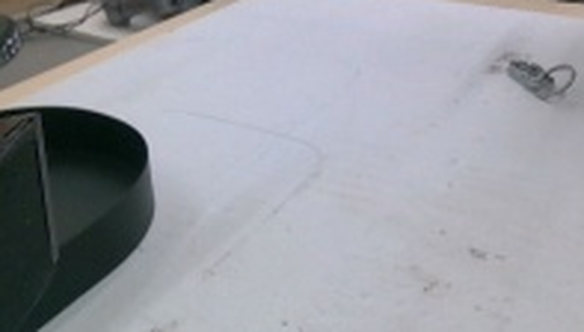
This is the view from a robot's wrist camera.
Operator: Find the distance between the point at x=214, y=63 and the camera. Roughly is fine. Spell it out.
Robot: fifty-one centimetres
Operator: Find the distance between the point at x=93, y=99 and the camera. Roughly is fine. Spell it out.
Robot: forty-six centimetres
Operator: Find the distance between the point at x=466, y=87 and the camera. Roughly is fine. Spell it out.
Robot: forty-six centimetres
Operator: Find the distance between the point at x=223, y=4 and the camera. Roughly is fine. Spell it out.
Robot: seventy centimetres
